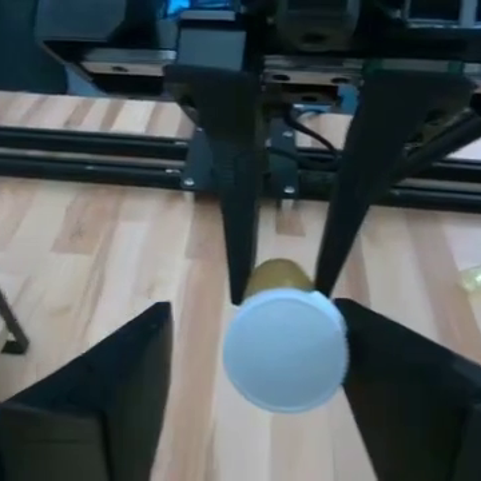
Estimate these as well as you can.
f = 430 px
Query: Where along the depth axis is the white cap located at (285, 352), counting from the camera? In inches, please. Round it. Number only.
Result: 4
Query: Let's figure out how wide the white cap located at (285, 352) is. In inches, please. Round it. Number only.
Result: 1
